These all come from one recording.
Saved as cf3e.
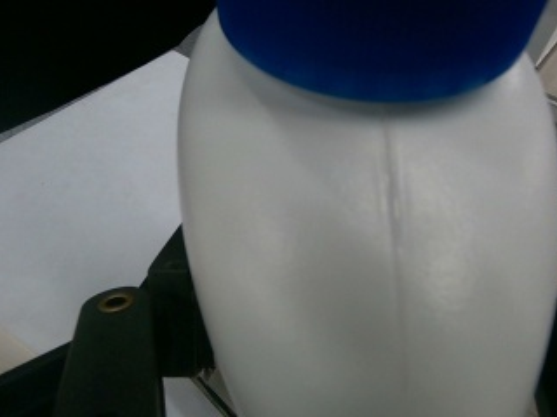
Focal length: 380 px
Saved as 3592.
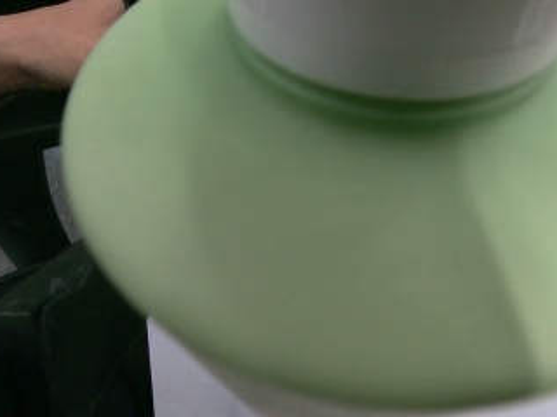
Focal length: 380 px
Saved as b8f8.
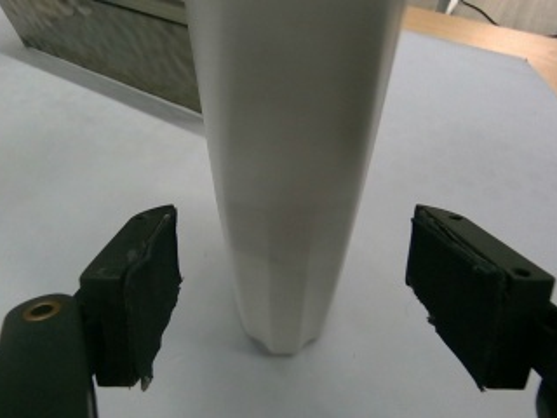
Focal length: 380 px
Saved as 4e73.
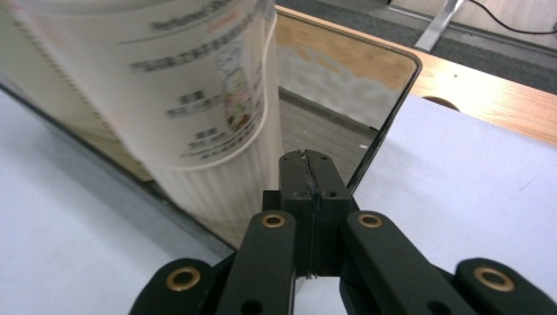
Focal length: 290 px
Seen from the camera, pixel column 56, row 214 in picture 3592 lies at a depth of 434 millimeters.
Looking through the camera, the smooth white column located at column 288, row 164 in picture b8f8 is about 97 millimeters away.
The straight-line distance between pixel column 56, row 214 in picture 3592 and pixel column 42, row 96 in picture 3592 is 172 millimeters.
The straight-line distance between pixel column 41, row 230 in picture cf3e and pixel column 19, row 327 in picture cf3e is 74 millimeters.
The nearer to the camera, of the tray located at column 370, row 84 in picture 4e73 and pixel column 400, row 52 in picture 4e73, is pixel column 400, row 52 in picture 4e73.
